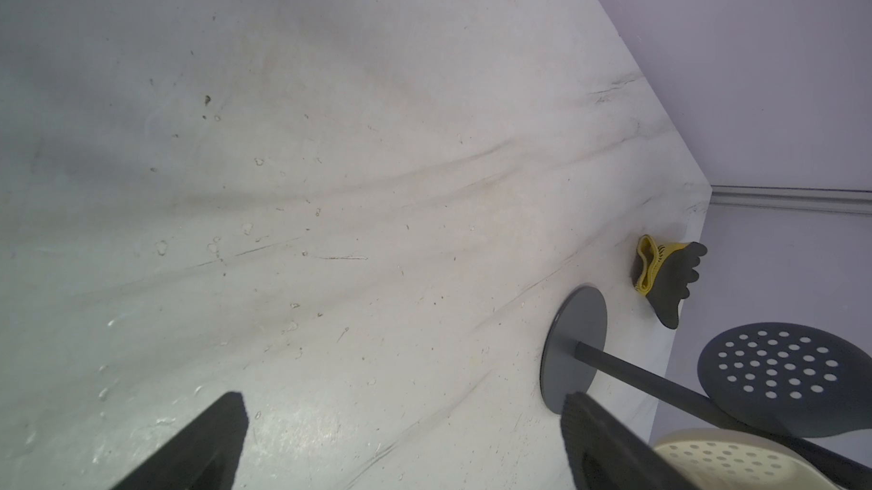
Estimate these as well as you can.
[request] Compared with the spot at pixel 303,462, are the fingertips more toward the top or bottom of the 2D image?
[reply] top
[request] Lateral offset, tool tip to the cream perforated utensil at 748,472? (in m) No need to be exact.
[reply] 0.27 m right
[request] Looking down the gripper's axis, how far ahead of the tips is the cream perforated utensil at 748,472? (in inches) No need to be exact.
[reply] 3 in
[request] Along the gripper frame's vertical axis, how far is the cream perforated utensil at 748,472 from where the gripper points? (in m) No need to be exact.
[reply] 0.19 m down
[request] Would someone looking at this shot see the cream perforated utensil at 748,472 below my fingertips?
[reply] yes
